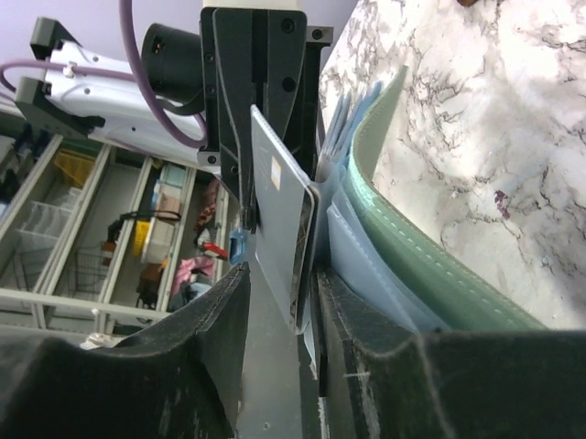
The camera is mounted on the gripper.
Is the green cover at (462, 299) left or right of the robot hand? Answer in a sentence. Answer: Measured against the claw, the green cover lies right.
